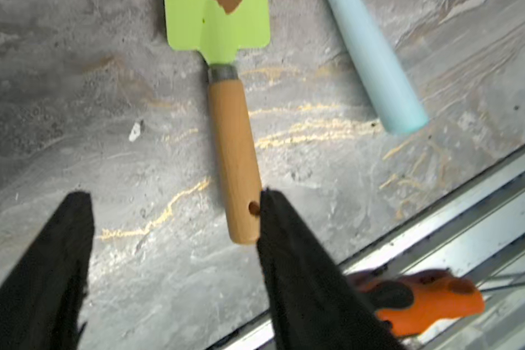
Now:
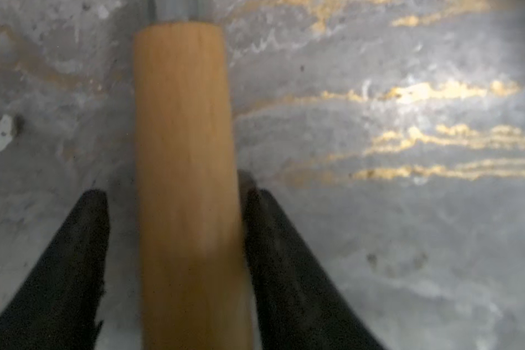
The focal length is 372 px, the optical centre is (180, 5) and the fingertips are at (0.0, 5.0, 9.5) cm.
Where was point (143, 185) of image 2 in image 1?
[215, 154]
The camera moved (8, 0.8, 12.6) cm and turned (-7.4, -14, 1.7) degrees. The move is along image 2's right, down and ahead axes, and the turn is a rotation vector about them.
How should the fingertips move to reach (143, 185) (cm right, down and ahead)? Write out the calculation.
Match in image 1: (215, 154)
Lens distortion: small
Without the rotation = (215, 154) rotated by (7.4, 14, -1.7) degrees = (311, 105)
Parallax in x = 311 - 143 = 168 px
Pixels from centre = 311 - 180 = 131 px
Depth = (focal length * move right - pixels from centre * move ahead) / parallax = (372 * 8 - 131 * 12.6) / 168 = (2976 - 1650.6) / 168 = 1325.4 / 168 = 7.9 cm
Right of the camera: about -0.8 cm
Down from the camera: about 3.6 cm
From the fingertips = (right, down, depth) - fingertips = (-0.8, 3.6, 7.9) - (0.0, 5.0, 9.5) = (-0.8, -1.4, -1.6) cm
Between the fingers? no
